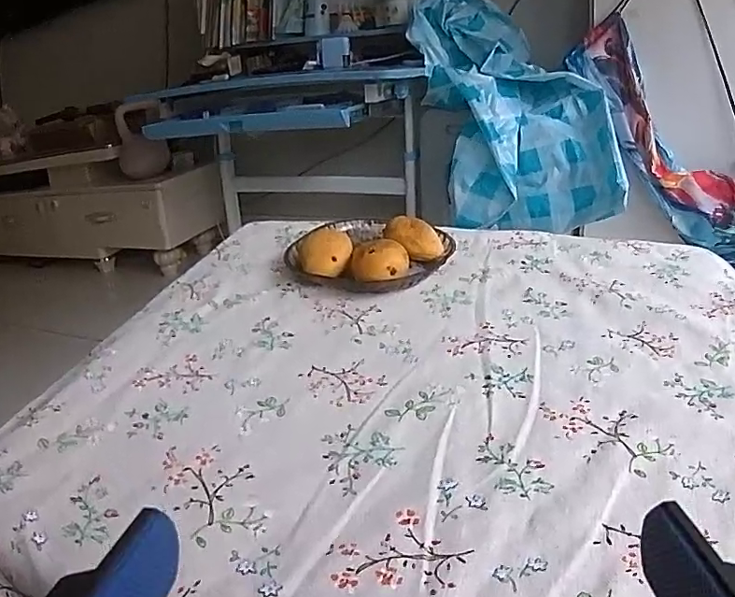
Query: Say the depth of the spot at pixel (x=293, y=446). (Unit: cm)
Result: 29.9 cm.
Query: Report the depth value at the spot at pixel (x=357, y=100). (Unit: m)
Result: 1.209 m.
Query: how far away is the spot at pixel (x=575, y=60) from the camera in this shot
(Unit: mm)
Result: 1167 mm.
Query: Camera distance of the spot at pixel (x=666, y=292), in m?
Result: 0.440 m.
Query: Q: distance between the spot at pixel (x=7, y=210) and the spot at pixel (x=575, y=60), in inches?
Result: 80.9 in.
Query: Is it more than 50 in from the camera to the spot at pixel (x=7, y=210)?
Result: Yes.
